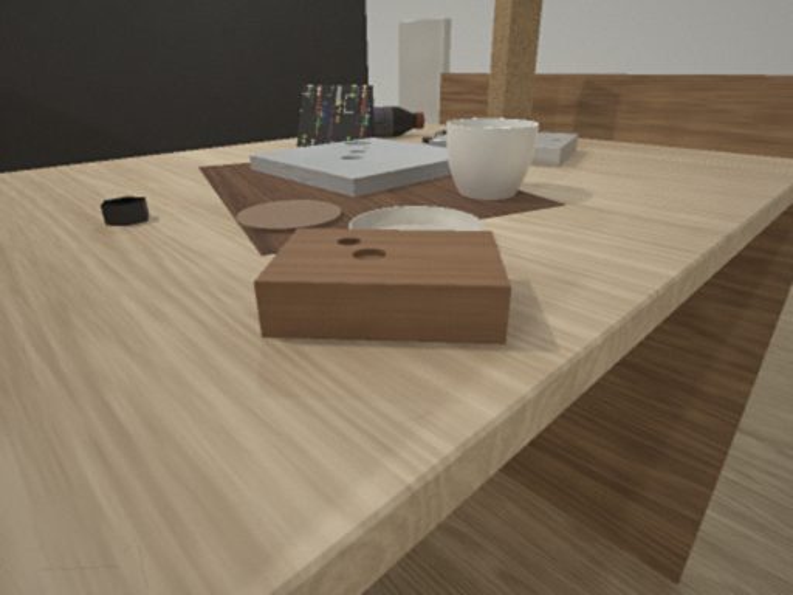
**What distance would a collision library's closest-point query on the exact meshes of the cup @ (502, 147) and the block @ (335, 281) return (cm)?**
17.5 centimeters

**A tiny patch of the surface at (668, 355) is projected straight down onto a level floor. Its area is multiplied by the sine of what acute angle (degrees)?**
0 deg

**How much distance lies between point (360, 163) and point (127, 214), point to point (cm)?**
24.6 centimeters

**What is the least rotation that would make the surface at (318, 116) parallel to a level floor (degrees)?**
68 deg

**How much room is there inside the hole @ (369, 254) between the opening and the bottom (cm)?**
0.4 centimeters

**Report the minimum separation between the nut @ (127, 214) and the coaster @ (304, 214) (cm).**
7.6 centimeters

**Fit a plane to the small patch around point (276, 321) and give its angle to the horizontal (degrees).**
90 deg

